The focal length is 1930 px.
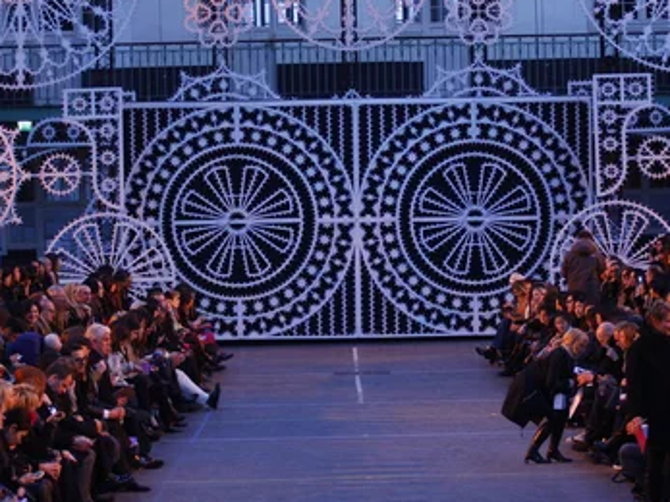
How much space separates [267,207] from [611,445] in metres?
9.41

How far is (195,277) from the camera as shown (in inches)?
942

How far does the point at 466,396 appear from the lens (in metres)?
19.9

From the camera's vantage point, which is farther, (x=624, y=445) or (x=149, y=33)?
(x=149, y=33)

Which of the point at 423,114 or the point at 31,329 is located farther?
the point at 423,114

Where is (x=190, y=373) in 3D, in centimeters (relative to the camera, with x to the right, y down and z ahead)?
(-150, 127, 2019)

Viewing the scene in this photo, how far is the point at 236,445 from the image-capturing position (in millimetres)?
17142

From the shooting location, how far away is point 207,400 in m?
19.5

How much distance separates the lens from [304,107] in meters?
23.9

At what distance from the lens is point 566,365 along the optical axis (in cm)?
1570

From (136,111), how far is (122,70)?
5.63 metres

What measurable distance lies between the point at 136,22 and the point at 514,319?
12295mm

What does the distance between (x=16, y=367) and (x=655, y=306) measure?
4.66 m

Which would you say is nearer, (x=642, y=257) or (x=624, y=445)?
(x=624, y=445)

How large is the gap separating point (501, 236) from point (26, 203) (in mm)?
10014

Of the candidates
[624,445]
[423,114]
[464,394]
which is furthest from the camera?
[423,114]

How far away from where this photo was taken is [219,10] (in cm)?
2320

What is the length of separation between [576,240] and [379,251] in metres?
2.77

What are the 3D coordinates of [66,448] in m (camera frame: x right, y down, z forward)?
(-1.82, 1.34, 13.26)

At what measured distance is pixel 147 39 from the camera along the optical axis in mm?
31564

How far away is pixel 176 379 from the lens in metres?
19.1

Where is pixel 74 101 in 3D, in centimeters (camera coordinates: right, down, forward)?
(-313, -180, 2344)

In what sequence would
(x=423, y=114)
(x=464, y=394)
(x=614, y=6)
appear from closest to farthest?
(x=464, y=394), (x=423, y=114), (x=614, y=6)
